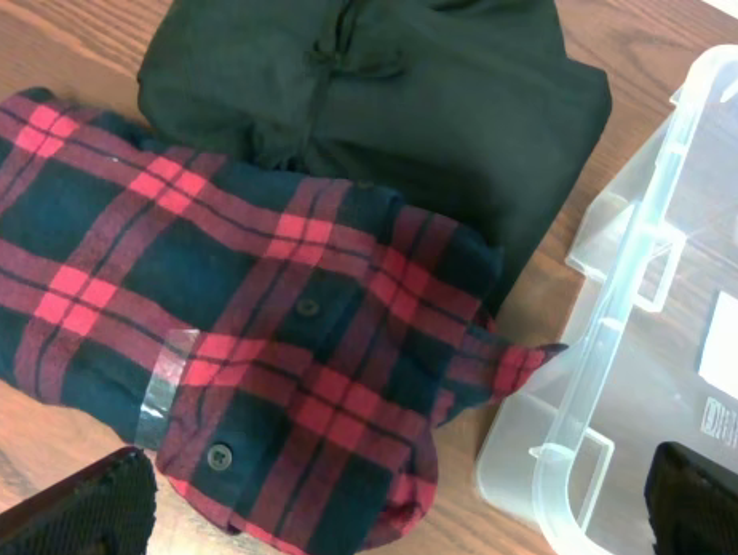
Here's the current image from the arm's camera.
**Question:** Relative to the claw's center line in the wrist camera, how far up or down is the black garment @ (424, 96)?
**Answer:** Up 37 mm

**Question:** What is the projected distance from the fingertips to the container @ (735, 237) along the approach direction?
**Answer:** Approximately 275 mm

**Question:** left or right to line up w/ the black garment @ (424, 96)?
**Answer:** Right

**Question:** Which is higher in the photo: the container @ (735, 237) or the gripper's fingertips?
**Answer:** The container @ (735, 237)

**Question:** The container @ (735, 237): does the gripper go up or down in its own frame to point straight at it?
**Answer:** Down

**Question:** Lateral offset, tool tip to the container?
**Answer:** Right 246 mm

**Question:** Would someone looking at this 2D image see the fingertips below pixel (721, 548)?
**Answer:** No

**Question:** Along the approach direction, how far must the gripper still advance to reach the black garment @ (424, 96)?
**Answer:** Approximately 274 mm

